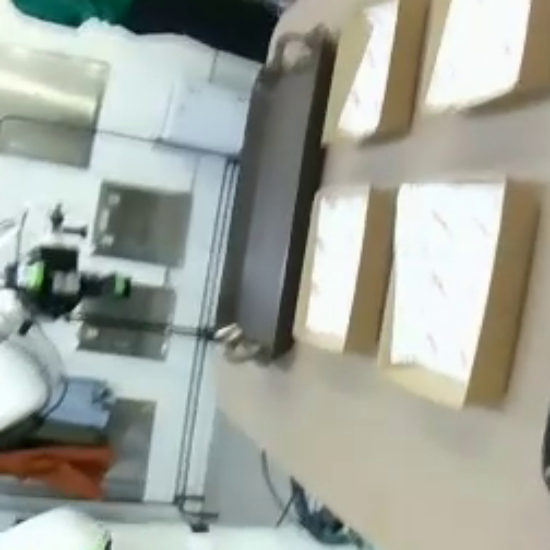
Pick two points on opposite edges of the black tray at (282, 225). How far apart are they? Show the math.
Actual size ≈ 40.4 cm
Edges: (249, 357), (302, 38)
Size in pixels = √((302 - 249)² + (357 - 38)²) = 323 px
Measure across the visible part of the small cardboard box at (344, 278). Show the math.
Actual size ≈ 14.4 cm
Edges: (334, 349), (359, 185)
Size in pixels = √((359 - 334)² + (349 - 185)²) = 166 px
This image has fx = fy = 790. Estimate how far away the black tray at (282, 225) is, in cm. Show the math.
Depth = focal length · actual size / size in pixels = 790 · 40.4 / 323 = 98.8 cm
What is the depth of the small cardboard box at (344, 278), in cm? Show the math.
Depth = focal length · actual size / size in pixels = 790 · 14.4 / 166 = 68.5 cm
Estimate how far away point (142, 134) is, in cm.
401.5
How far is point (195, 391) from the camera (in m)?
4.279
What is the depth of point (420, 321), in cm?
55.4
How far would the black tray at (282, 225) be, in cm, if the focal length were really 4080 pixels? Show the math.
Depth = focal length · actual size / size in pixels = 4080 · 40.4 / 323 = 510.3 cm
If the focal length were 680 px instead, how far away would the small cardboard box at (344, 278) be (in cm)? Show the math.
Depth = focal length · actual size / size in pixels = 680 · 14.4 / 166 = 59.0 cm
